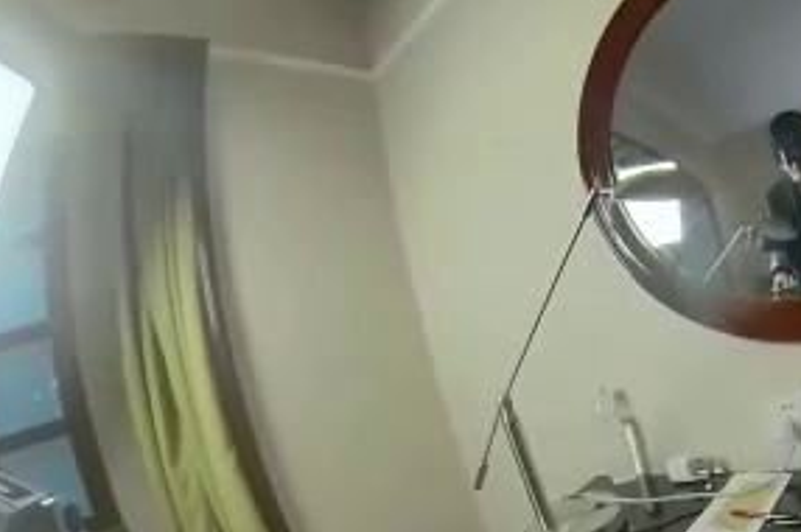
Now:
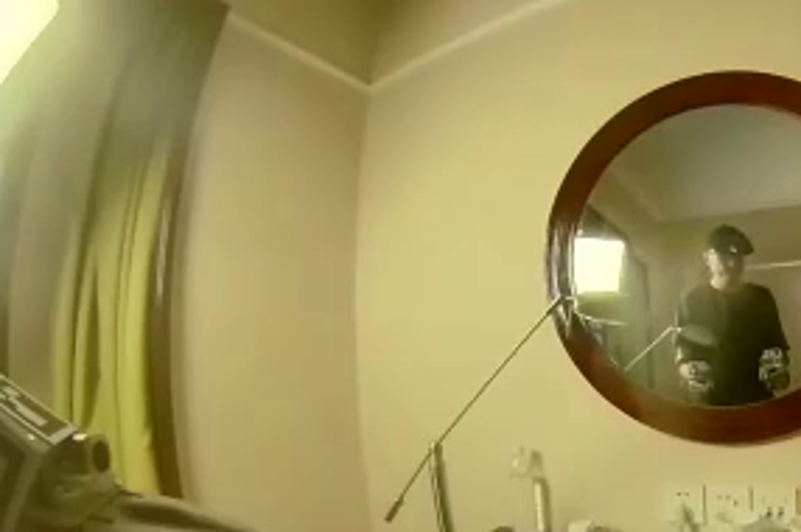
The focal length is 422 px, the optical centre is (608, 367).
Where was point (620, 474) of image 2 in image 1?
[713, 397]
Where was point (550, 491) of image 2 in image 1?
[641, 429]
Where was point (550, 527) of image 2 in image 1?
[648, 468]
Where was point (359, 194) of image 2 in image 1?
[390, 175]
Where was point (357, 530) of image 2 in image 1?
[457, 498]
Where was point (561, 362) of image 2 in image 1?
[625, 286]
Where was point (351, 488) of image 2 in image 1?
[445, 464]
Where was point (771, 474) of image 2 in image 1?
out of view
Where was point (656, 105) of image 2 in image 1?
out of view
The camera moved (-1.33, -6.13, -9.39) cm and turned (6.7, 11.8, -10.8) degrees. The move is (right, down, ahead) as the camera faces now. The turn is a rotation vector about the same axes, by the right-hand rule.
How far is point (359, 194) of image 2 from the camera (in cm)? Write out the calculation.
Match in image 1: (390, 175)
Lens distortion: too large to triangulate
Estimated depth: about 127.4 cm
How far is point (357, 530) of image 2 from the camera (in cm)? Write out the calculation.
Match in image 1: (457, 498)
Lens distortion: too large to triangulate
Estimated depth: about 121.5 cm
